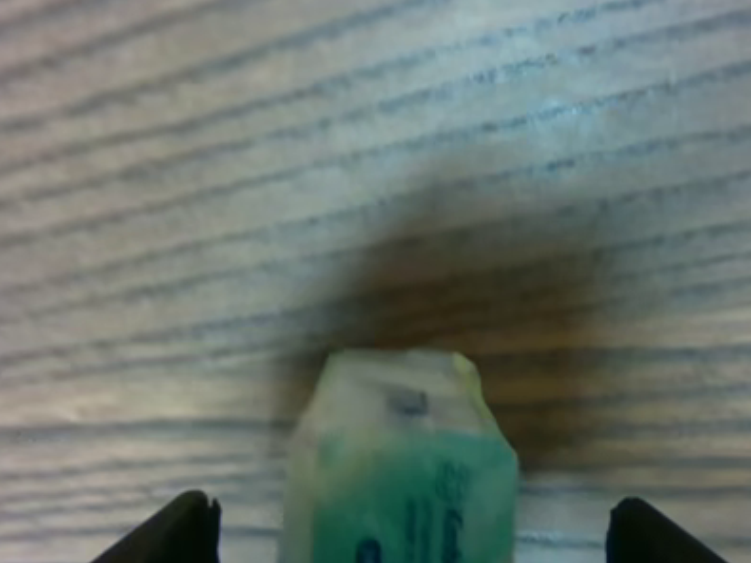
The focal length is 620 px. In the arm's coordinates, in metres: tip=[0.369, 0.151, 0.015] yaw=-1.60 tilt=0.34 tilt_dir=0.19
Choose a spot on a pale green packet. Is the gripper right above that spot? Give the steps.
Pale green packet: at (404, 472)
Spot straight below the gripper: (428, 528)
Gap right in the image ≈ -0.001 m
Gap up in the image ≈ 0.017 m
Image right, in the arm's axes = (cos(yaw), sin(yaw)) = (cos(-1.60), sin(-1.60)) = (-0.029, -1.000)
Image up, in the arm's axes = (-sin(yaw), cos(yaw)) = (1.000, -0.029)
Move = gap right × image right + gap up × image up = -0.001 × (-0.029, -1.000) + 0.017 × (1.000, -0.029) = (0.017, 0.001) m
Goal = tip + move = (0.369, 0.151) + (0.017, 0.001) = (0.386, 0.152) m
Distance to move = √(0.017² + 0.001²) = 0.017 m
Lined up (within 0.02 m)? 0.017 < 0.02, so yes
